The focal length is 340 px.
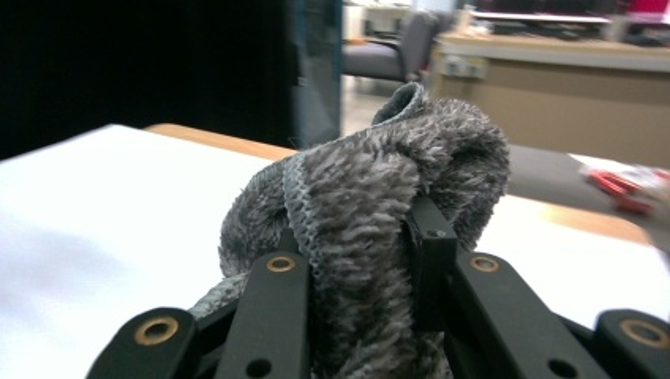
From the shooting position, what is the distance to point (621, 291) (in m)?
0.286

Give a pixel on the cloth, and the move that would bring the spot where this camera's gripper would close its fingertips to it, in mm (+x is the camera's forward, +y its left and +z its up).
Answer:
[372,196], offset (-34, 0, 5)

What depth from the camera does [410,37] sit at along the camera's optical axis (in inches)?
133.07

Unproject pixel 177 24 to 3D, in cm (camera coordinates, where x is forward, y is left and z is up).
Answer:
(142.8, 65.3, 69.0)

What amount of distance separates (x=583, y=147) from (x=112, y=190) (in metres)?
1.720

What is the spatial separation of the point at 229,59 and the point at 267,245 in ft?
5.021

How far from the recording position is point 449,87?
1493 mm

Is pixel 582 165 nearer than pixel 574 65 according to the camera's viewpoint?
No

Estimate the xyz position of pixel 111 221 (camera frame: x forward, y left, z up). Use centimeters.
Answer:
(37.0, 24.1, -3.5)

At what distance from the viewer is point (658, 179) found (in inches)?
73.29

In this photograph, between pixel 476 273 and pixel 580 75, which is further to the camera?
pixel 580 75

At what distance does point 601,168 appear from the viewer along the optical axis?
6.538ft

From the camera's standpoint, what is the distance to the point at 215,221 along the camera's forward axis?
36.9cm

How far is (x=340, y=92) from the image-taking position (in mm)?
2186

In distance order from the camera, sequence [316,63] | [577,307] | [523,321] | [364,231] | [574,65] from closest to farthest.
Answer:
[523,321] < [364,231] < [577,307] < [574,65] < [316,63]

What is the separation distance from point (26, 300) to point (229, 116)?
1.395 m

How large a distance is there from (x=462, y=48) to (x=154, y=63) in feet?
4.139

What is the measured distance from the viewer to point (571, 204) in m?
1.691
